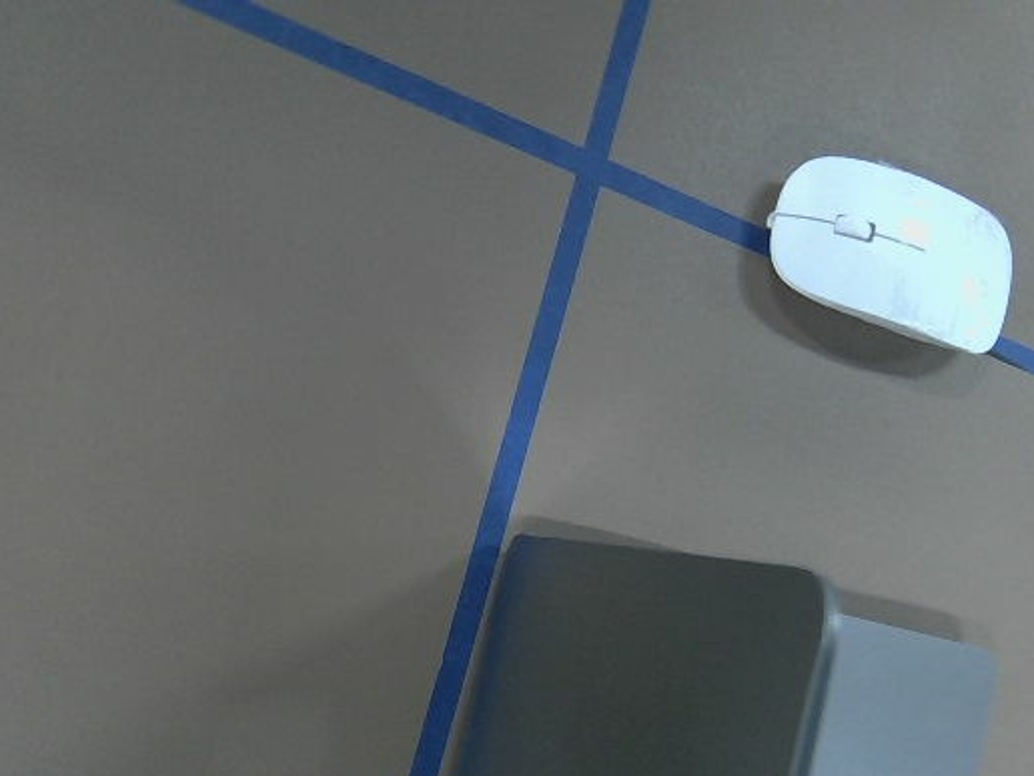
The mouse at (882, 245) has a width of 2.3 in.
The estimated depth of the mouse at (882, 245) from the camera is 13.6 in.
